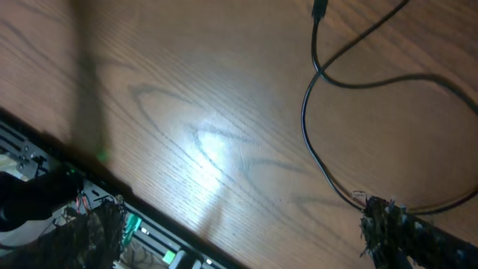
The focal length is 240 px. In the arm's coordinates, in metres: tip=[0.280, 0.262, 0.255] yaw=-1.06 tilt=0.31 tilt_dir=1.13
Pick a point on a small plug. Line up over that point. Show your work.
Small plug: at (321, 12)
Where the gripper would land: (271, 125)
Error right in the image ≈ 0.060 m
Error up in the image ≈ 0.148 m
Image right, in the arm's axes = (cos(yaw), sin(yaw)) = (cos(-1.06), sin(-1.06)) = (0.489, -0.872)
Image up, in the arm's axes = (-sin(yaw), cos(yaw)) = (0.872, 0.489)
Move = error right * image right + error up * image up = 0.060 * (0.489, -0.872) + 0.148 * (0.872, 0.489) = (0.158, 0.020) m
Target = tip + move = (0.280, 0.262) + (0.158, 0.020) = (0.438, 0.282) m
Length of the move = sqrt(0.158^2 + 0.020^2) = 0.159 m
Already lined up (within 0.02 m)? 0.159 >= 0.02, so no
